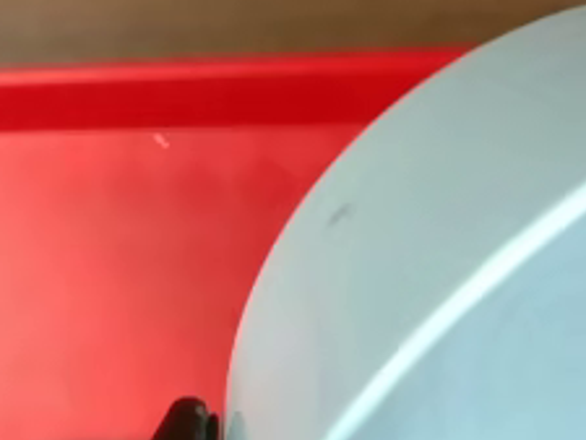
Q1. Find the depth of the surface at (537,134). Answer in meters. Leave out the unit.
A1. 0.073

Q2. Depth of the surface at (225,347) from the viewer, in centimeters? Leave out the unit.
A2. 20.7

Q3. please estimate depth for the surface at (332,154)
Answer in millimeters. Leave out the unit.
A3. 208

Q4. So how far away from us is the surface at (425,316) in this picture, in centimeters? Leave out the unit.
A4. 6.3

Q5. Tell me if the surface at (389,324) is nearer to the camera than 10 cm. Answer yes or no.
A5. Yes

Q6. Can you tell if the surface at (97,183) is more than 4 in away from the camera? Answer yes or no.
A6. Yes

